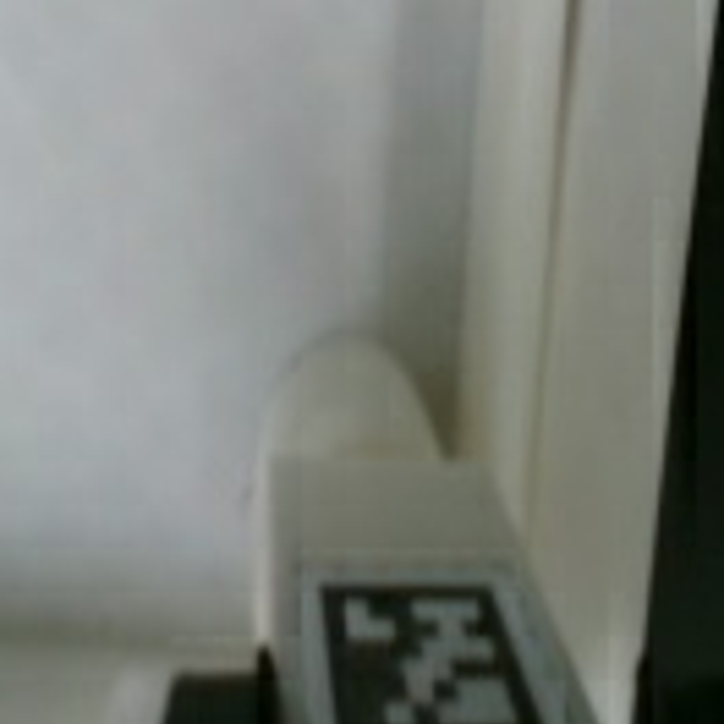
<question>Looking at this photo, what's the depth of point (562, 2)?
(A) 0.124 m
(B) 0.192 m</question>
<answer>A</answer>
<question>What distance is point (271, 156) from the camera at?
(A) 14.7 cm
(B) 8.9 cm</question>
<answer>A</answer>
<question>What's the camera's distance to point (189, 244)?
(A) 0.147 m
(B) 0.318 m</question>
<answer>A</answer>
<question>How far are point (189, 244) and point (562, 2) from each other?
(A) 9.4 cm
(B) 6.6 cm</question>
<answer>B</answer>
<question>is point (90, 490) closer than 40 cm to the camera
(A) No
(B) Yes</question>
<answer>B</answer>
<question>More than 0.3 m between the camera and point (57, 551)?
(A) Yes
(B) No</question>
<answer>B</answer>
